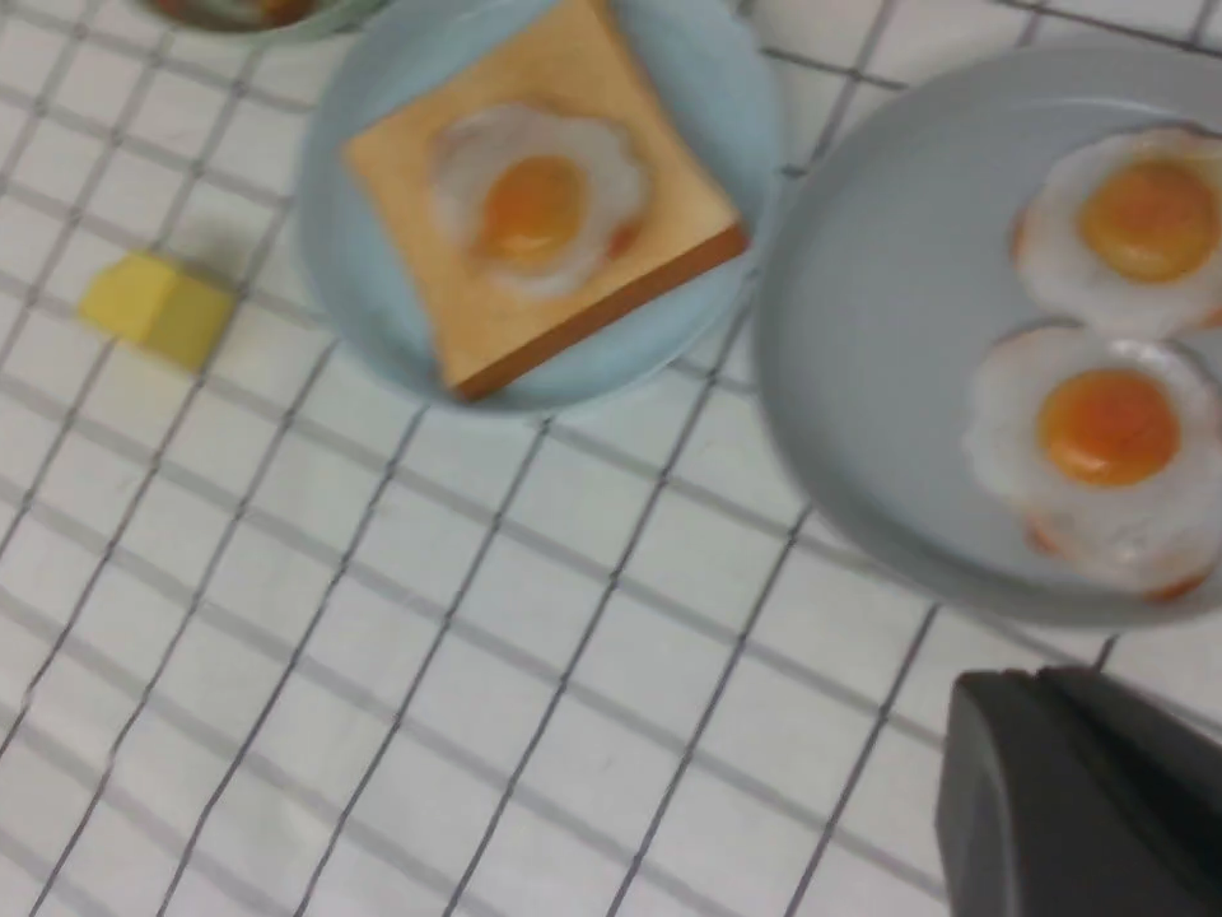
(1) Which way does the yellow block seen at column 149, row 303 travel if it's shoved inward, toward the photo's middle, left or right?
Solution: right
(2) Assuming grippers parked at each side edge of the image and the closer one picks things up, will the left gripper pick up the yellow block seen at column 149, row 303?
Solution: yes
